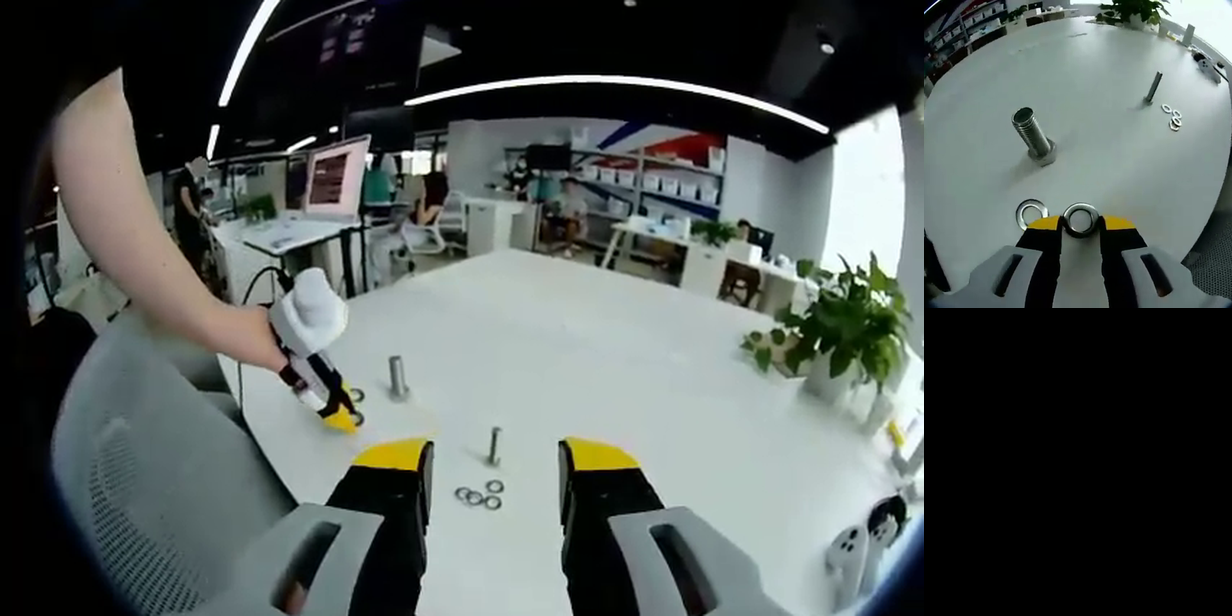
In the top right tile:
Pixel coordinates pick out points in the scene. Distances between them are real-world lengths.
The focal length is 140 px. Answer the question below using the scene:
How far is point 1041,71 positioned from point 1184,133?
0.283 metres

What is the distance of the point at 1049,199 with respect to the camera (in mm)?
130

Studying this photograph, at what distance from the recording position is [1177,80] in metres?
0.230

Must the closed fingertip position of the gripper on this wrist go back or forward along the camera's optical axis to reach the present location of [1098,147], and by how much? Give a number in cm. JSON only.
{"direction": "forward", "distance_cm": 3.0}

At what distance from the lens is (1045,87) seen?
0.673 feet

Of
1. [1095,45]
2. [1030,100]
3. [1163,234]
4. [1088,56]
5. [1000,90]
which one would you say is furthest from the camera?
[1095,45]

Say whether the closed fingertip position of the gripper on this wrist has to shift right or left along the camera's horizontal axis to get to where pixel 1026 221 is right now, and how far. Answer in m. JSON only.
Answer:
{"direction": "left", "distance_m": 0.052}

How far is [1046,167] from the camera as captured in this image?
0.144 meters

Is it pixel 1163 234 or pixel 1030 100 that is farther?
pixel 1030 100

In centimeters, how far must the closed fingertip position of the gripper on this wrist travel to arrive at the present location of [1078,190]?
1.9

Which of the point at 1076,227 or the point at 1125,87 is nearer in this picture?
the point at 1076,227

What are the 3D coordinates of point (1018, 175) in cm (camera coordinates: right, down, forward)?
(-6.7, 2.4, 14.1)

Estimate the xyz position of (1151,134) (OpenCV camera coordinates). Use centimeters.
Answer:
(9.6, -2.6, 16.0)

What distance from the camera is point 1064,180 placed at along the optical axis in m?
0.138

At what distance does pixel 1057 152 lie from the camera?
15.2cm

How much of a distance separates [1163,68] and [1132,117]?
0.789 ft

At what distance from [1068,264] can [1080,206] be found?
64 mm

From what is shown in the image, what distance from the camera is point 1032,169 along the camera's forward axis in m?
0.144

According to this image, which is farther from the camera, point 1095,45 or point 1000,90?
point 1095,45

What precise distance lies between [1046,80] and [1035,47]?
0.239 m

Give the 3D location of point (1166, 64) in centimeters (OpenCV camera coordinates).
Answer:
(25.4, -26.2, 26.7)

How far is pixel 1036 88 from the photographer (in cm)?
20.5

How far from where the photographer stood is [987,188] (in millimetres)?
134

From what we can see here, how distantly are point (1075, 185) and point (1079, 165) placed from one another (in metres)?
0.022

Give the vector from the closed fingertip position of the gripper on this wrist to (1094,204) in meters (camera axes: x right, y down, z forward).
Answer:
(0.018, -0.004, 0.004)

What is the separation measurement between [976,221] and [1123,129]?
0.718 ft

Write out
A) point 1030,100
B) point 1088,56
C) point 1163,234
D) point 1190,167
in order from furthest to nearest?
point 1088,56, point 1030,100, point 1190,167, point 1163,234
